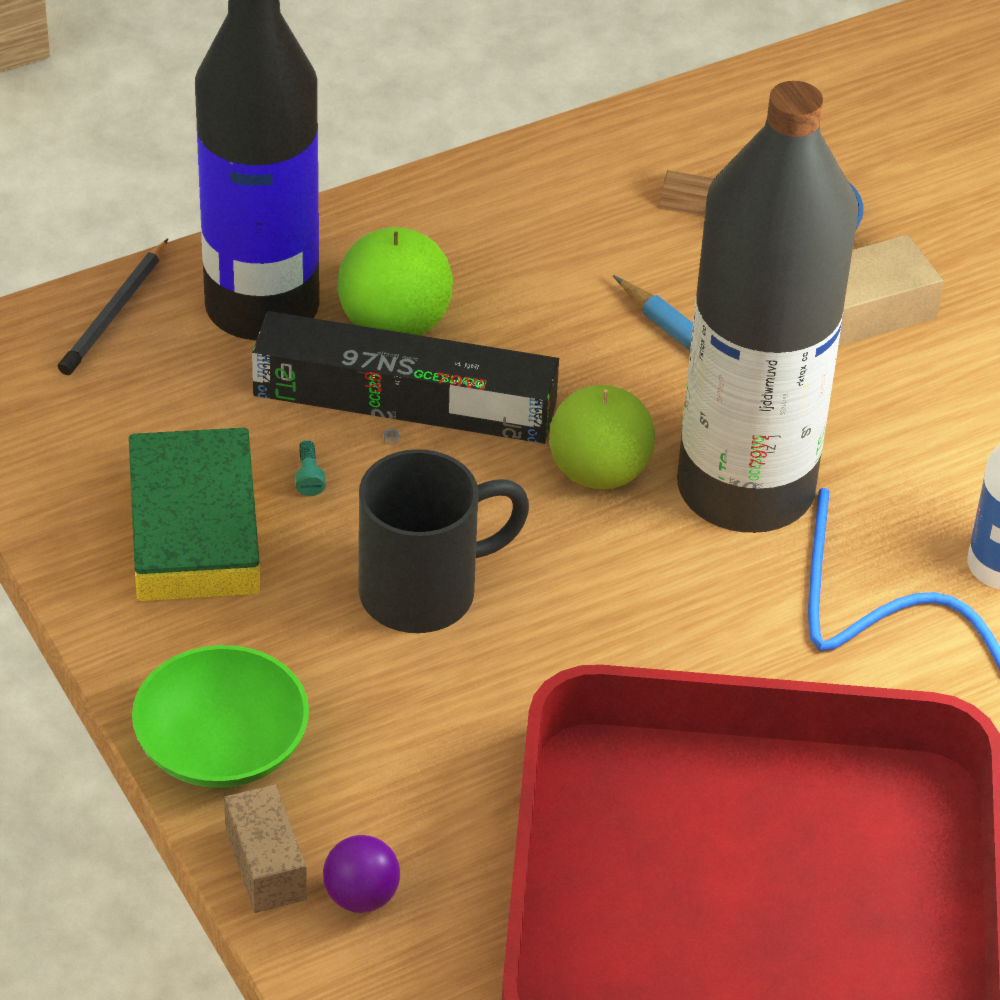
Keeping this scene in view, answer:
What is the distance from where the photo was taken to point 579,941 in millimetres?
1761

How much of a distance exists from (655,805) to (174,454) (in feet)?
1.25

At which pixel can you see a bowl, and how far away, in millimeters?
(220,715), 1862 millimeters

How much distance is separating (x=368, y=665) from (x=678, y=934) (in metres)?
0.26

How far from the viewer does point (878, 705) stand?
183.6cm

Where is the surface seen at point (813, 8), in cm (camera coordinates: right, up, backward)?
(34.6, 54.2, -351.6)

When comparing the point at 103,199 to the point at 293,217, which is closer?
the point at 293,217

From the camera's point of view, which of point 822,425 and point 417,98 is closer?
point 822,425

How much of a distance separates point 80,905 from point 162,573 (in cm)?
80.6

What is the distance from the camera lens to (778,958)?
1.76 m

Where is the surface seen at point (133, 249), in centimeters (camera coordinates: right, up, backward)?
(-36.9, 25.2, -320.6)

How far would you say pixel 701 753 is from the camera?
1.86 meters

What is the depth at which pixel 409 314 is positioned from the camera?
204.9 centimetres

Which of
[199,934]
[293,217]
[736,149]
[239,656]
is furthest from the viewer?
[199,934]

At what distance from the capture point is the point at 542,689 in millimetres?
1826

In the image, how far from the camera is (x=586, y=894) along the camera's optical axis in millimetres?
1783

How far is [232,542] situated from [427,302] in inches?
9.09

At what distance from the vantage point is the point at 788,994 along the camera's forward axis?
68.55 inches
